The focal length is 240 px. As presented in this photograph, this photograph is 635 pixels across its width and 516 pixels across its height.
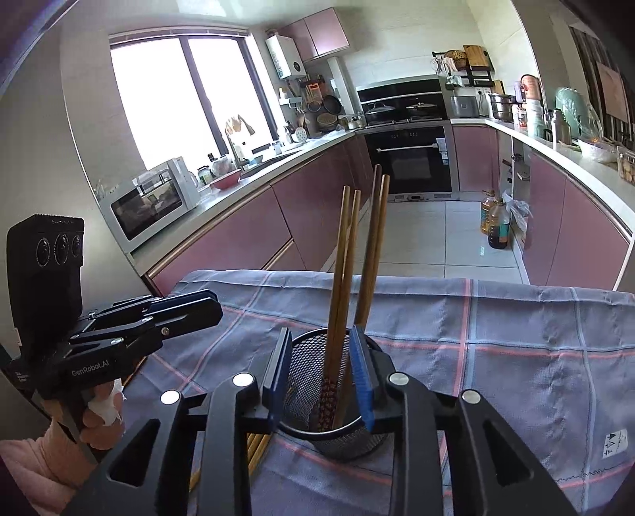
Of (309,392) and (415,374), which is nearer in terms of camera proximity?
(309,392)

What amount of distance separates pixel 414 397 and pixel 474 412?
0.021 metres

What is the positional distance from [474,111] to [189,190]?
2.282 meters

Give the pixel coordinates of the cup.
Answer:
(345, 439)

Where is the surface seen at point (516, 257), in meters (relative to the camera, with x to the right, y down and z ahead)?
(1.284, -0.114, 1.189)

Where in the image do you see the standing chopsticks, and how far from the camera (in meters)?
(345, 253), 0.163 meters

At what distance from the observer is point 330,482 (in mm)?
156

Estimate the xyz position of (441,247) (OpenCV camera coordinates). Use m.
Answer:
(0.863, -0.186, 1.534)

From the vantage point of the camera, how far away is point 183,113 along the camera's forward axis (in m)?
1.218

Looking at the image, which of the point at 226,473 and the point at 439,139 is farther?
the point at 439,139

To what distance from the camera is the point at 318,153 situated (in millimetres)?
1502

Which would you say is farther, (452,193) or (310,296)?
(452,193)

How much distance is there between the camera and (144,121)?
97.1 cm

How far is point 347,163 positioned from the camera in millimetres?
1941

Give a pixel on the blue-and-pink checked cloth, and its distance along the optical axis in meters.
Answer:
[516, 357], 0.179 meters

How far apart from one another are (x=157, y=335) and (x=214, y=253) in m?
0.791

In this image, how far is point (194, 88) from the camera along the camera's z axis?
1.235 m

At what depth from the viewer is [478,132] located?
1.461 m

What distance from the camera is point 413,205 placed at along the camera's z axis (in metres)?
2.141

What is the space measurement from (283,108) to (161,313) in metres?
2.398
